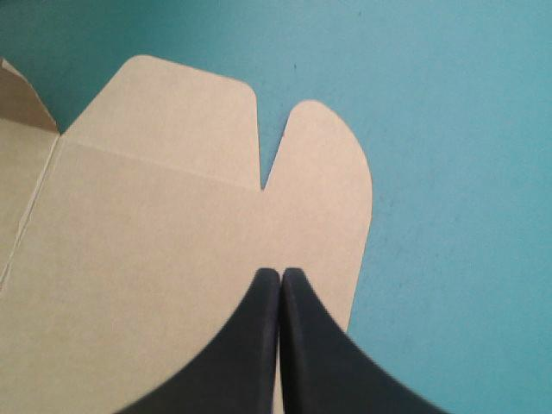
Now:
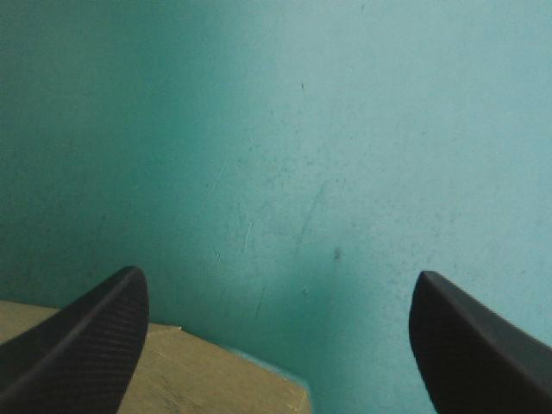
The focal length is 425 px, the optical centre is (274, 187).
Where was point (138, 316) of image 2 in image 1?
on the gripper
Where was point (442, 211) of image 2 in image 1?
[386, 196]
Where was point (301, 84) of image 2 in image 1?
[292, 65]
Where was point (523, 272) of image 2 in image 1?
[438, 257]
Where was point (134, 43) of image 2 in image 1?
out of view
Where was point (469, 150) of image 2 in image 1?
[417, 152]
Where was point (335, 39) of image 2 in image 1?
[328, 34]
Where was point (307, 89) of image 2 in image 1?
[296, 70]
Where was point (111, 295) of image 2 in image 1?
on the gripper
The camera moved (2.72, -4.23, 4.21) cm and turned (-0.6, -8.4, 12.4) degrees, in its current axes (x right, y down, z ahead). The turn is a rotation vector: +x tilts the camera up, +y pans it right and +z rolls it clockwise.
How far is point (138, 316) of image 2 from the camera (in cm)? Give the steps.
Same point in image 1: it moves with the camera, so can't triangulate
Depth ≈ 11.4 cm
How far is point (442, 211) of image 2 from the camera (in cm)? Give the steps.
Same point in image 1: (386, 196)
Lens distortion: small
With the camera's turn undone = (386, 196) rotated by (0.6, 8.4, -12.4) degrees = (454, 159)
Disparity in y = 159 − 211 = -52 px
Pixels from centre = 159 − 187 = -28 px
Depth = (focal length × move down − pixels from centre × move ahead) / disparity = (425 × (-4.23) − (-28) × 4.21) / (-52) = (-1797.75 − (-117.88)) / (-52) = -1679.87 / (-52) = 32.3 cm
